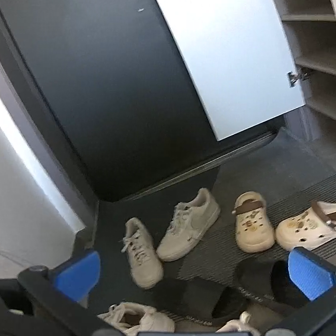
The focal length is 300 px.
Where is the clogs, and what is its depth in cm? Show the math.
Location: (253, 227)
Opposite edges: (235, 224), (269, 219)
Apparent size = √((269 - 235)² + (224 - 219)²) = 34 px
True size ≈ 10.2 cm
Depth = focal length × true size / apparent size = 300 × 10.2 / 34 = 90.0 cm
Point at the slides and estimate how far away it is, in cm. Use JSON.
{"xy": [253, 288], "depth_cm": 69.0}
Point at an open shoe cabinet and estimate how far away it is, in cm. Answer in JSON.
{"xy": [321, 65], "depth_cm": 83.4}
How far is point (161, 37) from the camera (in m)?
1.087
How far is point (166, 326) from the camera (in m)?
0.693
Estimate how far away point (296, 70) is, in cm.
99.4
